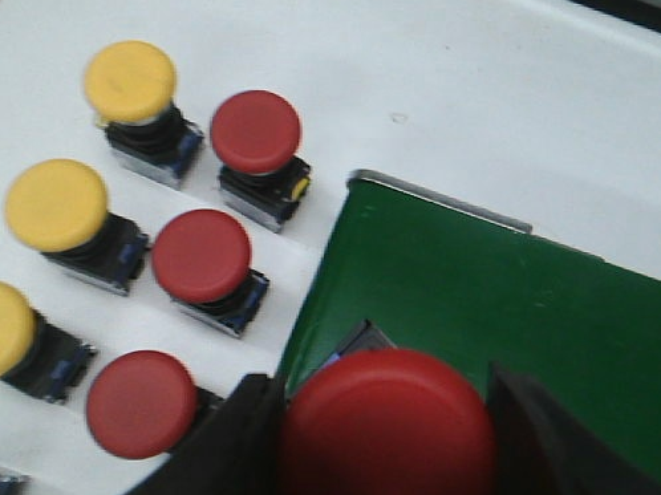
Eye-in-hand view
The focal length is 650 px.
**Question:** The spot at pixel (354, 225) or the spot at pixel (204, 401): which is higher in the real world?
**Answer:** The spot at pixel (354, 225)

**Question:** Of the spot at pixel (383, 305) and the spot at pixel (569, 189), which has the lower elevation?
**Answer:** The spot at pixel (569, 189)

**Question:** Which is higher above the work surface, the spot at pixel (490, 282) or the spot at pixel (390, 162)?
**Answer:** The spot at pixel (490, 282)

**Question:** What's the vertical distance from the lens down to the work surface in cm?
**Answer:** Approximately 32.1 centimeters

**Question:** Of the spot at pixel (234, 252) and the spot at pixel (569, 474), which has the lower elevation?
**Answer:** The spot at pixel (234, 252)

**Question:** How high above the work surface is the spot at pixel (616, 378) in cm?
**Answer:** Approximately 7.0 centimeters

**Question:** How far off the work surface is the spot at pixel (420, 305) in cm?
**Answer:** Approximately 7.1 centimeters

